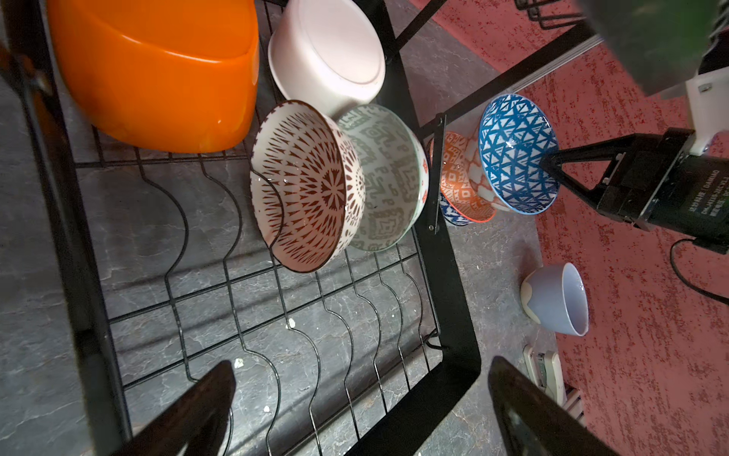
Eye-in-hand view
Edge to edge, the pale blue cup near column 553, row 288 spans 12.8 centimeters.
